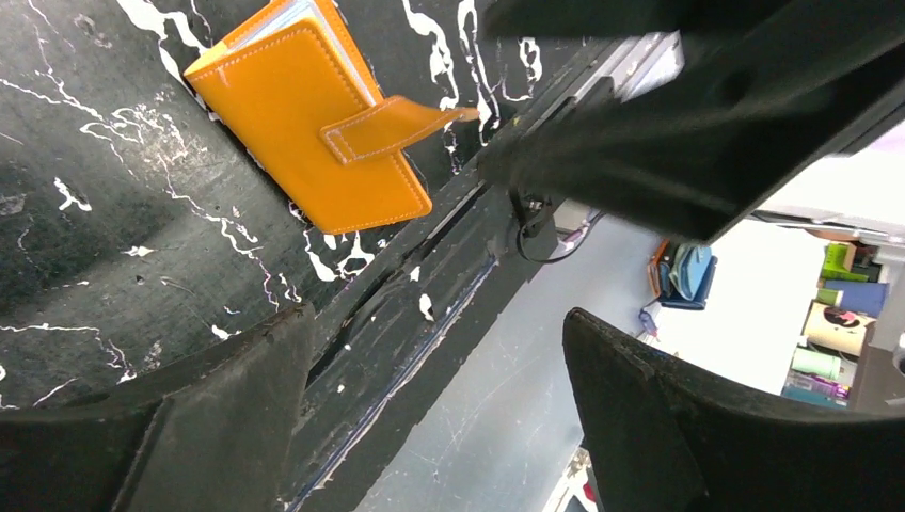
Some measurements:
The forward offset of the card holder located at (284,80) from the gripper's fingertips along the gripper's pointing direction is 9.2 cm.
Measured against the claw, the card holder located at (284,80) lies left.
